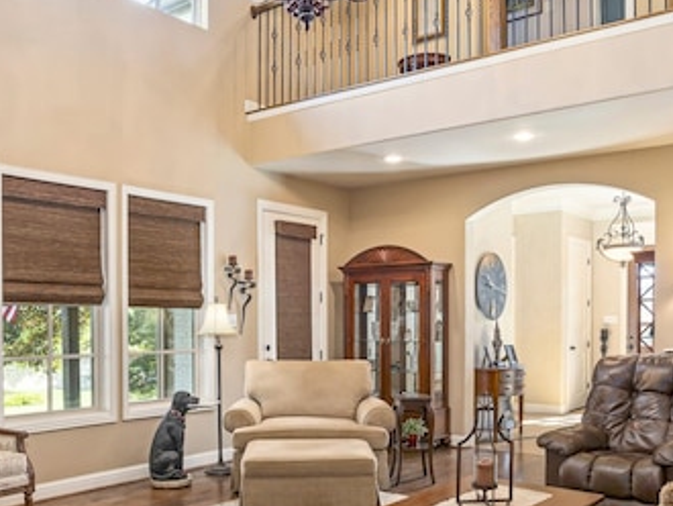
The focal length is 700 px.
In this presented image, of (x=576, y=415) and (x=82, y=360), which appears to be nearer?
(x=82, y=360)

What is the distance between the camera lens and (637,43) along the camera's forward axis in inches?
171

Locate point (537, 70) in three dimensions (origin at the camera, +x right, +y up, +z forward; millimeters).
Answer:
(1316, 1180, 4725)

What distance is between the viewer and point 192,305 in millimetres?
5788

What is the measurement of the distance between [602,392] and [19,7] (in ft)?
15.1

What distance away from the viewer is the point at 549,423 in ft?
26.8

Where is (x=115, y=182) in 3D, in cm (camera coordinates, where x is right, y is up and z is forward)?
(-165, 51, 529)

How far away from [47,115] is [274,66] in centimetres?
234

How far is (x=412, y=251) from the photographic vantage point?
264 inches

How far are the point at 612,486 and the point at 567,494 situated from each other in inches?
30.3

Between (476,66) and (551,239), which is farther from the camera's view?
(551,239)

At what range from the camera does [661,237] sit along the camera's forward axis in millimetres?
5699

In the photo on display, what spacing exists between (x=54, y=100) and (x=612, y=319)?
812 cm

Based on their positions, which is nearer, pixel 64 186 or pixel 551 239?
pixel 64 186

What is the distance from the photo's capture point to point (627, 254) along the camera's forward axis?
26.4ft

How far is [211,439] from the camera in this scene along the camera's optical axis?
5872mm

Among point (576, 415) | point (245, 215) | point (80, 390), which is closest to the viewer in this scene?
point (80, 390)

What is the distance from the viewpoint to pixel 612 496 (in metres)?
3.87

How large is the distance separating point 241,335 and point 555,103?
10.6 feet

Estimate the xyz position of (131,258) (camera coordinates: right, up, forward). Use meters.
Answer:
(-1.56, -0.05, 5.35)

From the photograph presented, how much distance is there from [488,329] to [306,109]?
3100mm

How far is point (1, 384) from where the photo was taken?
15.1ft

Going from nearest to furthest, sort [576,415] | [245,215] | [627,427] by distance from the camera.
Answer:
[627,427]
[245,215]
[576,415]
